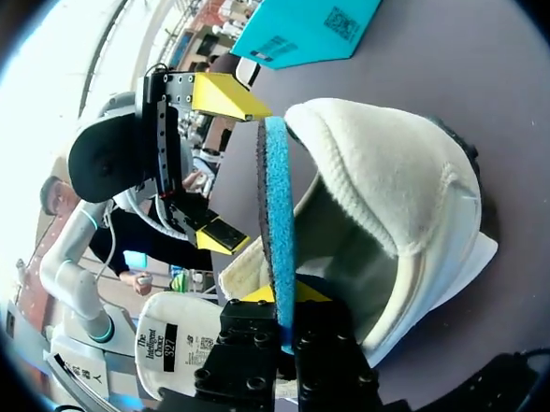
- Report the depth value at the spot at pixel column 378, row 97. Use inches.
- Maybe 6.2 in.
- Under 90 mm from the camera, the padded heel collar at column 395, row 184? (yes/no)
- yes
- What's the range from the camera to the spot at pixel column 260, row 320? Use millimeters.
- Roughly 64 mm from the viewpoint.
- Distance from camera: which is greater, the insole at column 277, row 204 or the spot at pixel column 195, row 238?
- It would be the spot at pixel column 195, row 238.
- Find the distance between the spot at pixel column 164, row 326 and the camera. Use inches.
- I'd say 3.8 in.
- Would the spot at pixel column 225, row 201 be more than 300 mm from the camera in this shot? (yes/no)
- yes
